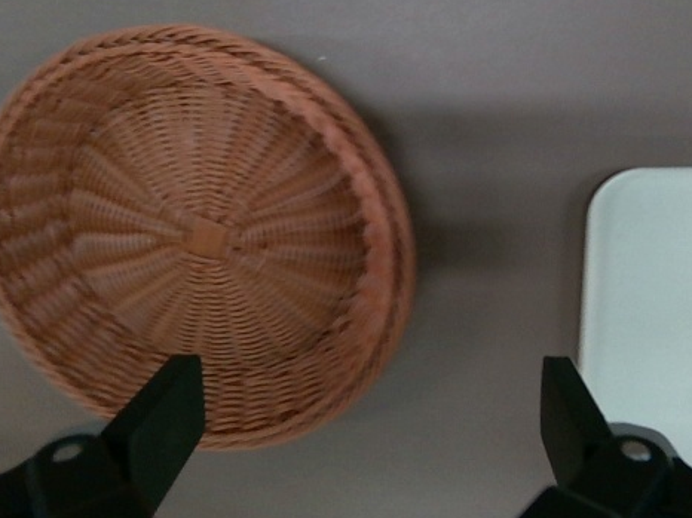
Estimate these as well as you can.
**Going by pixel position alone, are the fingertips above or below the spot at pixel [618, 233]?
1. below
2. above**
1

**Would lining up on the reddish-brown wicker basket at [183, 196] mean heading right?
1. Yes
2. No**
2

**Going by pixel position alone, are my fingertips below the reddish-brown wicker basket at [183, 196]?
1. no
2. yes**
2

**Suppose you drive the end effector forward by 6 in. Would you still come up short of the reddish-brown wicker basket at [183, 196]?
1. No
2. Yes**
2

